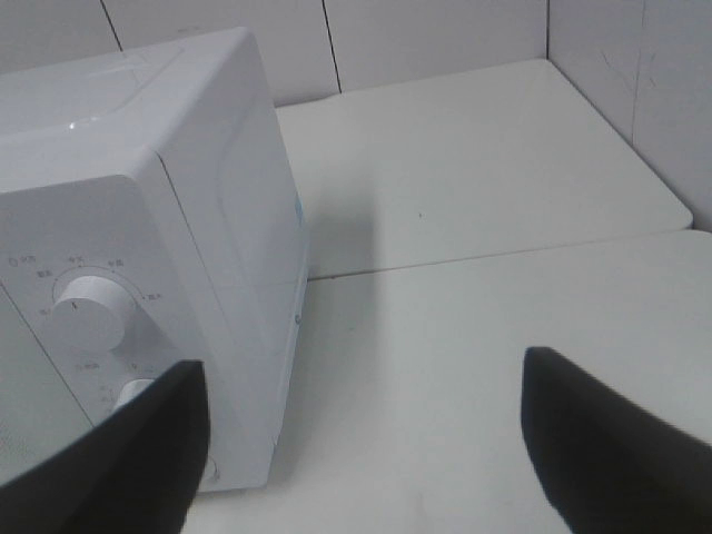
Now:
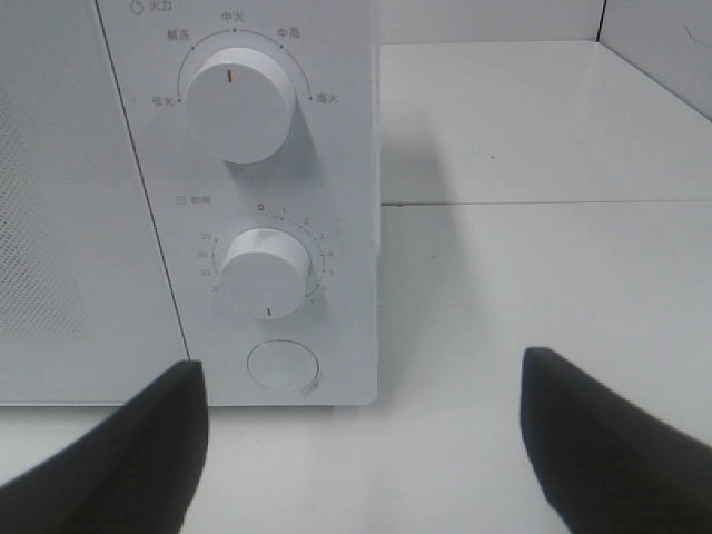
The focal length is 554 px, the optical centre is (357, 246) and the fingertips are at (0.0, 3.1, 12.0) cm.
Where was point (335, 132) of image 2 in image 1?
[166, 313]
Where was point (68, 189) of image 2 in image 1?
out of view
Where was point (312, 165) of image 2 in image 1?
[160, 337]
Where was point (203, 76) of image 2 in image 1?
[57, 305]
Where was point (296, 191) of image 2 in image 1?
[155, 354]
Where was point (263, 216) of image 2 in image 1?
[137, 371]
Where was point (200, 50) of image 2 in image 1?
[61, 280]
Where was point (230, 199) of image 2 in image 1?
[112, 364]
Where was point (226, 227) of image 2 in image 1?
[115, 381]
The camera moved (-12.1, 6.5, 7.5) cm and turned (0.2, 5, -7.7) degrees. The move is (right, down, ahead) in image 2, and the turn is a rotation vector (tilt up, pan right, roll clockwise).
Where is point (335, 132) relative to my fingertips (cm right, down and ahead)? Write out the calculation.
Match in image 1: (166, 313)
Lens distortion: small
Corrected for the turn = (166, 313) rotated by (-0.2, -5, 7.7) degrees = (102, 287)
Disparity in x = 102 - 335 = -233 px
Pixels from centre = 102 - 357 = -255 px
Depth = (focal length · move right - pixels from centre · move ahead) / disparity = (554 · (-12.1) - (-255) · 7.5) / (-233) = (-6703.4 - (-1912.5)) / (-233) = -4790.9 / (-233) = 20.6 cm
Right of the camera = (x - centre x) · depth / focal length = (335 - 357) · 20.6 / 554 = -0.8 cm
Down from the camera = (y - centre y) · depth / focal length = (132 - 246) · 20.6 / 554 = -4.2 cm
From the fingertips = (right, down, depth) - fingertips = (-0.8, -4.2, 20.6) - (0.0, 3.1, 12.0) = (-0.8, -7.3, 8.6) cm
Would closing now pinch that exact spot? no
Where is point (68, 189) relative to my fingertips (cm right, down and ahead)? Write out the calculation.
Match in image 1: out of view, so can't triangulate
Depth ≈ 22.8 cm
Right of the camera ≈ -11.7 cm
Down from the camera ≈ -2.3 cm
From the fingertips = (right, down, depth) - fingertips = (-11.7, -2.3, 22.8) - (0.0, 3.1, 12.0) = (-11.7, -5.4, 10.8) cm
Would closing now pinch that exact spot? no
